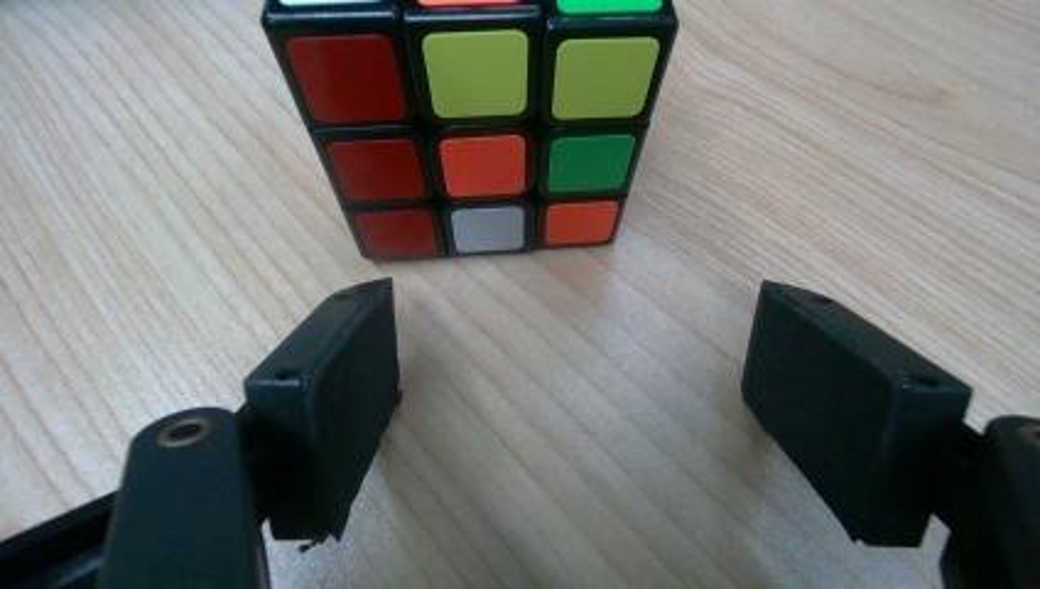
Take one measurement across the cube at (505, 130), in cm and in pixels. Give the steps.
True size ≈ 4.8 cm
Opposite edges: (307, 130), (646, 130)
Size in pixels = 646 − 307 = 339 px
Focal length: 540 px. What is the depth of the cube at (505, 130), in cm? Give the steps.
Depth = focal length × true size ÷ size in pixels = 540 × 4.8 ÷ 339 = 7.6 cm
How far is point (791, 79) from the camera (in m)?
0.147
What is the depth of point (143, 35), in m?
0.158
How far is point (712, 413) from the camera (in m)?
0.102
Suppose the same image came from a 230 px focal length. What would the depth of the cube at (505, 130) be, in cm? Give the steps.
Depth = focal length × true size ÷ size in pixels = 230 × 4.8 ÷ 339 = 3.3 cm
